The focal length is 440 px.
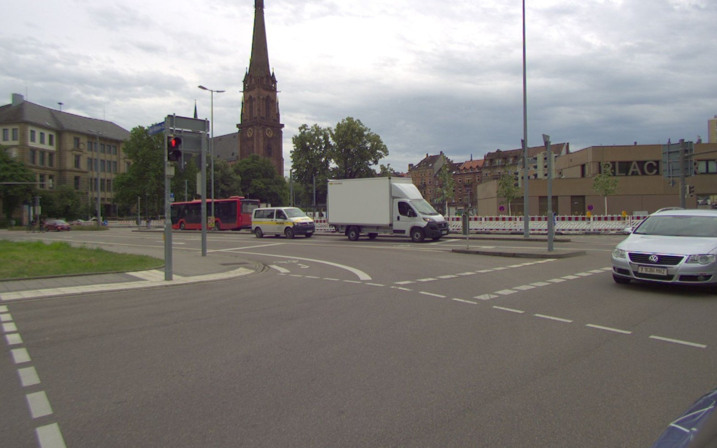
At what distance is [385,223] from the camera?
898 inches

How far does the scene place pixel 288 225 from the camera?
89.6 feet

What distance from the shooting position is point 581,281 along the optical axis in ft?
31.0

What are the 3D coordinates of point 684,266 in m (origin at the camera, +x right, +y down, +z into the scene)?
(5.61, 0.70, 8.12)

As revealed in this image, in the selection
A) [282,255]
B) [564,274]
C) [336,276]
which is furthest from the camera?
[282,255]

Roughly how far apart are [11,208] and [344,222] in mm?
77699

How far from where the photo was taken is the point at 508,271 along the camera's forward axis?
10862mm

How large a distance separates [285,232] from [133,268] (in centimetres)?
1627

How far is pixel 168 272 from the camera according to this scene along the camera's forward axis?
37.2 ft

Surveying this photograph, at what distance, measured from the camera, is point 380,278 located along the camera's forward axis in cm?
980

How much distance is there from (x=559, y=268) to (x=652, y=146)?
4108 centimetres

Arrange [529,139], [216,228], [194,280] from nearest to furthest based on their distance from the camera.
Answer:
[194,280] < [529,139] < [216,228]

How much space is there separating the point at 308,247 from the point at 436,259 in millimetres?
8225

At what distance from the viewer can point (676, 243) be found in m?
8.53

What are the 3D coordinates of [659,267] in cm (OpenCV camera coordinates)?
(537, 74, 842)

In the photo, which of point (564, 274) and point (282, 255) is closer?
point (564, 274)

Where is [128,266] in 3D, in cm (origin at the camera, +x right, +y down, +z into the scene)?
(-634, 113, 1186)

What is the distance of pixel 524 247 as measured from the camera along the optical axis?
17593 mm

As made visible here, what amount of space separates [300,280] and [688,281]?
7140mm

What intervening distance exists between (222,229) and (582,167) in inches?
1447

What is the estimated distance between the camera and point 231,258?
15777mm

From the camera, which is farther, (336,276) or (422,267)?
(422,267)

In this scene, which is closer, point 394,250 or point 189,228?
point 394,250
